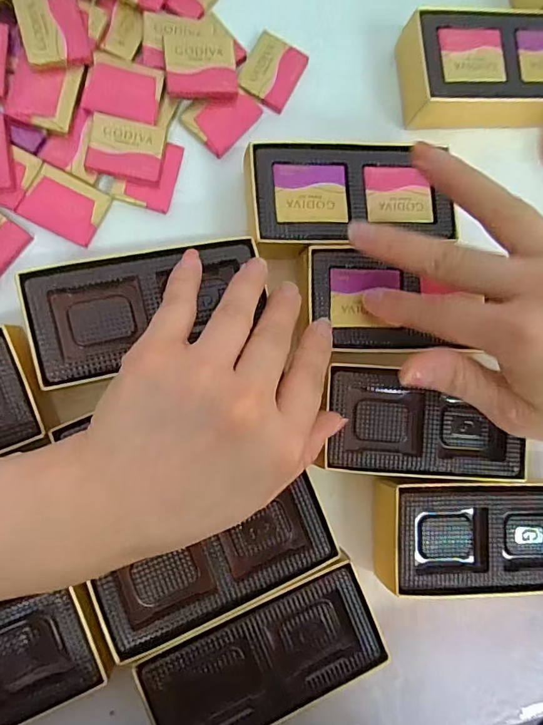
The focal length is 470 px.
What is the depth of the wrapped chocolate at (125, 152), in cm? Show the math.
Edge pixels: (88, 141), (163, 156)
True size ≈ 4.2 cm
Size in pixels = √((163 − 88)² + (156 − 141)²) = 76 px
Distance from the camera = focal length × true size ÷ size in pixels = 470 × 4.2 ÷ 76 = 26.0 cm
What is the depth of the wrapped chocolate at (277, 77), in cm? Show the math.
Edge pixels: (288, 43), (255, 98)
True size ≈ 3.8 cm
Size in pixels = √((288 − 255)² + (98 − 43)²) = 64 px
Distance from the camera = focal length × true size ÷ size in pixels = 470 × 3.8 ÷ 64 = 27.9 cm
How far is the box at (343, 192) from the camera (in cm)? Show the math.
Edge pixels: (247, 223), (454, 207)
True size ≈ 11.8 cm
Size in pixels = √((454 − 247)² + (223 − 207)²) = 208 px
Distance from the camera = focal length × true size ÷ size in pixels = 470 × 11.8 ÷ 208 = 26.7 cm
